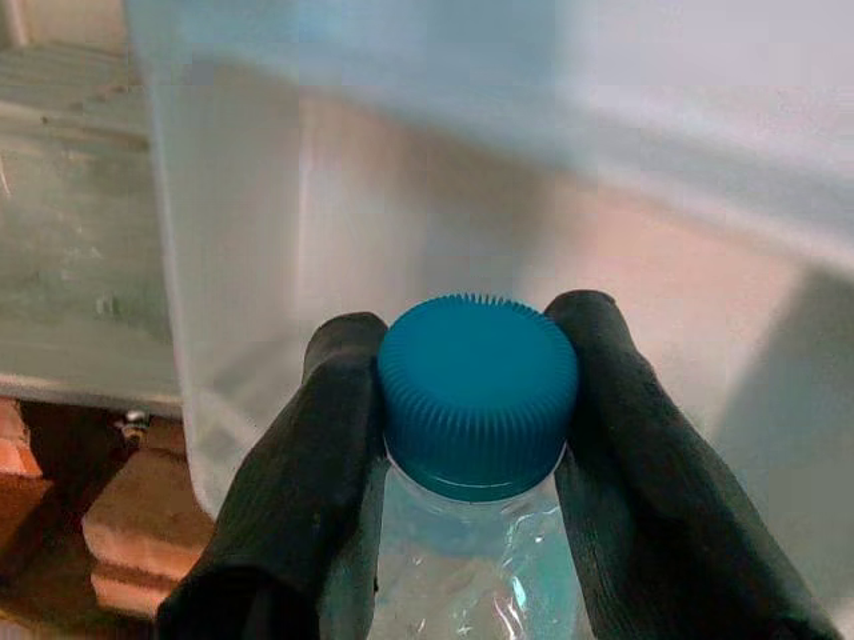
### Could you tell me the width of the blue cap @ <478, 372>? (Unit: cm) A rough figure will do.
Looks like 3 cm.

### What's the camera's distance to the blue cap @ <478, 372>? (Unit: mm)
I'd say 77 mm.

